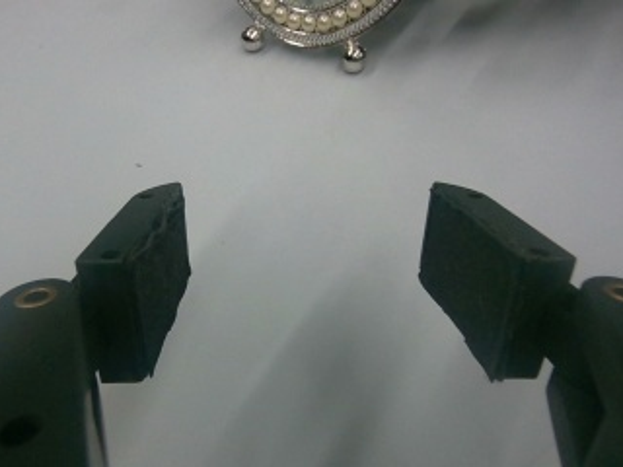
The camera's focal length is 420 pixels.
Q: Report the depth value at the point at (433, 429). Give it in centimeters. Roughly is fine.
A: Roughly 12 cm.
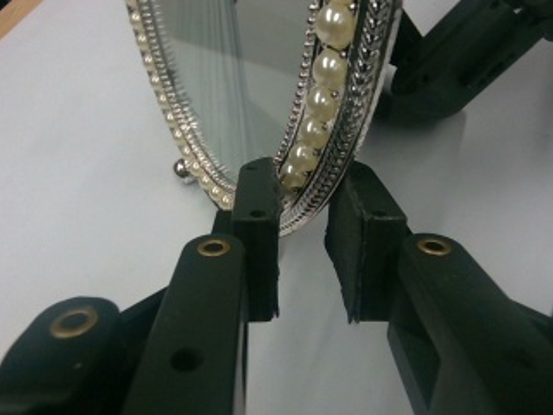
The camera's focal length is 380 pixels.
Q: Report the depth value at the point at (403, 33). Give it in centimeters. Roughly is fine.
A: Roughly 14 cm.
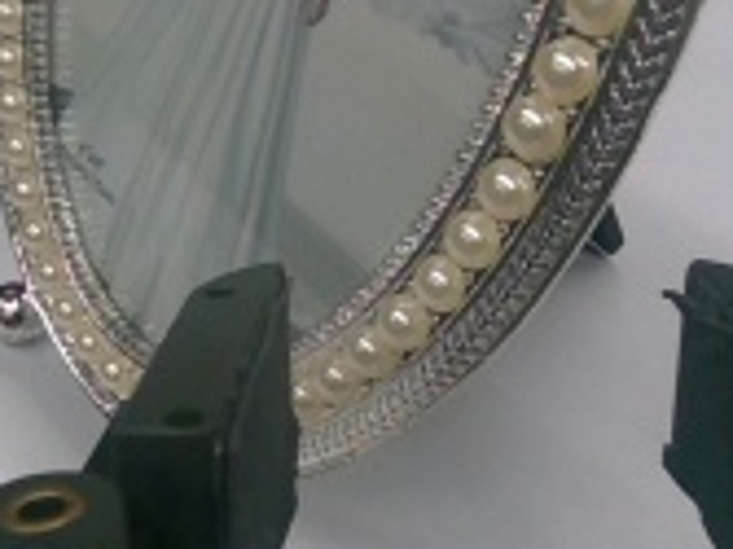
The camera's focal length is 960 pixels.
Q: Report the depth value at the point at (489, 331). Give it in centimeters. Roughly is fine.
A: Roughly 12 cm.
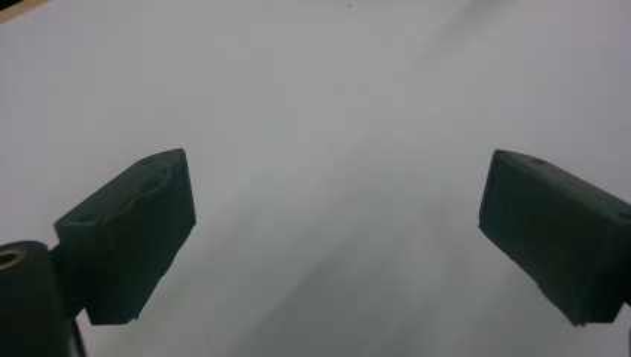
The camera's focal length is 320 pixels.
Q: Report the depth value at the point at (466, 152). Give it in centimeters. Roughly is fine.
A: Roughly 15 cm.
